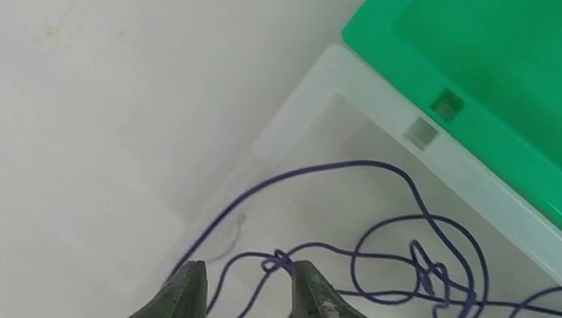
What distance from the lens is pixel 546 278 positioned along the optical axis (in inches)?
8.07

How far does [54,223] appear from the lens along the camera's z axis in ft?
0.895

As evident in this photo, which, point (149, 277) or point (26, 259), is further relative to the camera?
point (26, 259)

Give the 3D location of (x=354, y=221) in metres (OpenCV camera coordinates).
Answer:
(0.031, 0.027, 0.224)

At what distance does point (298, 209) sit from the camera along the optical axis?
0.231 metres

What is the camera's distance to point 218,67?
0.793ft

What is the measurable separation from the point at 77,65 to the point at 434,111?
18.9cm

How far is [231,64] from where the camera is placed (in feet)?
0.787

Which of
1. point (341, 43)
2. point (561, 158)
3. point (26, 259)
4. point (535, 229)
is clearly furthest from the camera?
point (26, 259)

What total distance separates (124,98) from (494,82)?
0.165m

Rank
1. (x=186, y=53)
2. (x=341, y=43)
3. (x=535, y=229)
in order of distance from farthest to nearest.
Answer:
(x=186, y=53), (x=341, y=43), (x=535, y=229)

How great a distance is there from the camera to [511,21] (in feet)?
0.670

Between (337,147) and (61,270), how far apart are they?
163mm

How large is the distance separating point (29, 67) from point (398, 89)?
207 mm

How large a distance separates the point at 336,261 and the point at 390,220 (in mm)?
29

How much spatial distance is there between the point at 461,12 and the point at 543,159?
0.296ft

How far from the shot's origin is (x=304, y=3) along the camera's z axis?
229 mm

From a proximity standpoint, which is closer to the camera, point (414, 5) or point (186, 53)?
point (414, 5)

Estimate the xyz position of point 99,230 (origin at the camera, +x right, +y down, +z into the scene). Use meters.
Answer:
(-0.094, 0.037, 0.265)

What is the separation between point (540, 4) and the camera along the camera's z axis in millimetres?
202

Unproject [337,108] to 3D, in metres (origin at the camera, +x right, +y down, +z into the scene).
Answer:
(0.016, -0.014, 0.156)

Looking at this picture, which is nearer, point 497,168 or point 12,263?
point 497,168

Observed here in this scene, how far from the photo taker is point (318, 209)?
0.749 ft
